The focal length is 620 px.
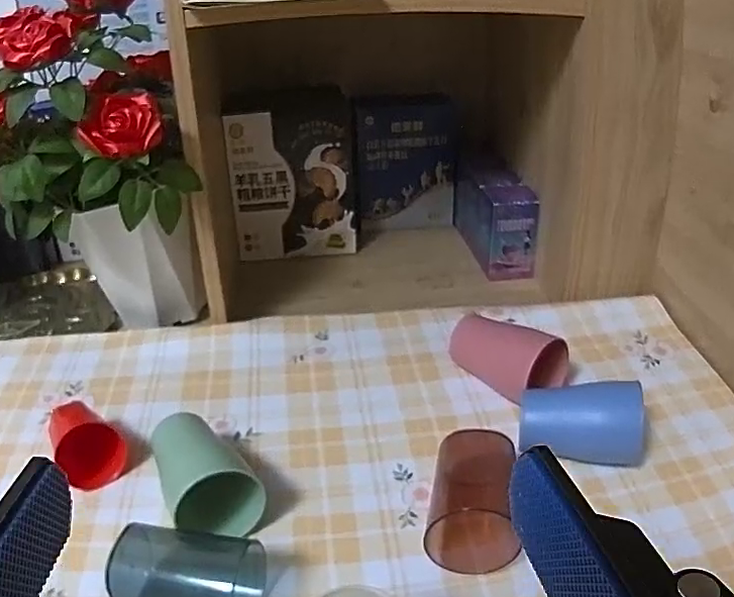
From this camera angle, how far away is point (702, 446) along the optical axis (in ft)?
1.68

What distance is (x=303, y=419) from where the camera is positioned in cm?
56.6

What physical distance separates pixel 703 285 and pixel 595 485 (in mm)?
293

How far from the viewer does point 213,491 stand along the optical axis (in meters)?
0.47

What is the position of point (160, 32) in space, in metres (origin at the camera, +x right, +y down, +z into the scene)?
(-0.282, -0.376, 0.787)

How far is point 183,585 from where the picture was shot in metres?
0.34

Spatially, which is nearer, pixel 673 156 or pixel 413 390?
pixel 413 390

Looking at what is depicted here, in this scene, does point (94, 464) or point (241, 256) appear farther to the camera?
point (241, 256)

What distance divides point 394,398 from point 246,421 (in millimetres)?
141

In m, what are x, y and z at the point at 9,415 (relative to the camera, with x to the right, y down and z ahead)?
(-0.363, 0.122, 0.557)

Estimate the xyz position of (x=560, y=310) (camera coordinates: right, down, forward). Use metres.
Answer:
(0.232, 0.014, 0.722)

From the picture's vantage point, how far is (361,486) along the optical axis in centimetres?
49.3

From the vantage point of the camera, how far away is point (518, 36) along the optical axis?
76.7cm

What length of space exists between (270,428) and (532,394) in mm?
234

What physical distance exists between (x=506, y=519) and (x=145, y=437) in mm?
332

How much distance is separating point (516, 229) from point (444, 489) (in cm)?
47.0

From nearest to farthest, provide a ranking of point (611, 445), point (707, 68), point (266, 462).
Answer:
point (611, 445)
point (266, 462)
point (707, 68)

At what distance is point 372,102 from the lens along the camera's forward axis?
900 mm

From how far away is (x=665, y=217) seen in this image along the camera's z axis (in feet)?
2.30

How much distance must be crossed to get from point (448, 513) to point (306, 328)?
351mm

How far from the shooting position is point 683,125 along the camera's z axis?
0.63 m

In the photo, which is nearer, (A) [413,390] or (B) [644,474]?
(B) [644,474]

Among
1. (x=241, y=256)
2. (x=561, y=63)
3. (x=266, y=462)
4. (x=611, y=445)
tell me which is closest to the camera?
(x=611, y=445)
